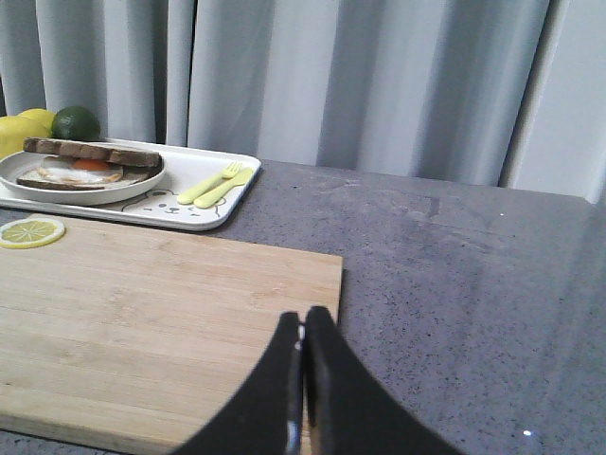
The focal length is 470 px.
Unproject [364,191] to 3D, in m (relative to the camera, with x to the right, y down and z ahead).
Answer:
(0.096, -0.038, 0.697)

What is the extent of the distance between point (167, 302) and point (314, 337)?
0.986 feet

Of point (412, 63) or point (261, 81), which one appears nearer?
point (412, 63)

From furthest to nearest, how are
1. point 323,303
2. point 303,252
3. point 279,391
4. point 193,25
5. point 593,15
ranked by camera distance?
1. point 193,25
2. point 593,15
3. point 303,252
4. point 323,303
5. point 279,391

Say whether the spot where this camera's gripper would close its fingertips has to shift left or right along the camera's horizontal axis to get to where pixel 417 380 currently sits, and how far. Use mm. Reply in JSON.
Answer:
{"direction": "right", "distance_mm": 82}

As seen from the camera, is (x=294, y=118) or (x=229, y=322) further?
(x=294, y=118)

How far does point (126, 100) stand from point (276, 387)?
0.793 metres

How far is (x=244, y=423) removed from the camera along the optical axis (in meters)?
0.068

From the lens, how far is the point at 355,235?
553 mm

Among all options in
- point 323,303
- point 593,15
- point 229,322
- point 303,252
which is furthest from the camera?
point 593,15

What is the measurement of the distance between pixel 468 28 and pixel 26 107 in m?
0.761

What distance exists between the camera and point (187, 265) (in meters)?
0.425

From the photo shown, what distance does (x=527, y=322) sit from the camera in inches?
16.49

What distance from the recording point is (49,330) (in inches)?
13.08

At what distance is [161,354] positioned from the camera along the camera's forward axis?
0.319 meters

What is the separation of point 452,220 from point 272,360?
57.3 cm

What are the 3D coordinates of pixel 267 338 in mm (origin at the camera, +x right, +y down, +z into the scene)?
(-24, 90, 344)

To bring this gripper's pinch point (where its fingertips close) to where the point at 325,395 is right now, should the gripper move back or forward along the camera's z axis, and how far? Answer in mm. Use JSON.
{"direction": "back", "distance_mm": 40}

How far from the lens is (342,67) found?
0.738 m

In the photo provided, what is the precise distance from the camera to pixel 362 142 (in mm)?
788

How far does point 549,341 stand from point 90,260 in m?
0.404

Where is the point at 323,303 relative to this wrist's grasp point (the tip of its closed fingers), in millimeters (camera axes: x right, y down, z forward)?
(17, 41, 275)

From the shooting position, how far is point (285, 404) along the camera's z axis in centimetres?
7.3

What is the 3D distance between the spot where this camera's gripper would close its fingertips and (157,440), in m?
0.189

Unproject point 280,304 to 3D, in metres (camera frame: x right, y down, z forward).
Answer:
(-0.016, 0.072, 0.383)

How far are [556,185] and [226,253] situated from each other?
0.565 meters
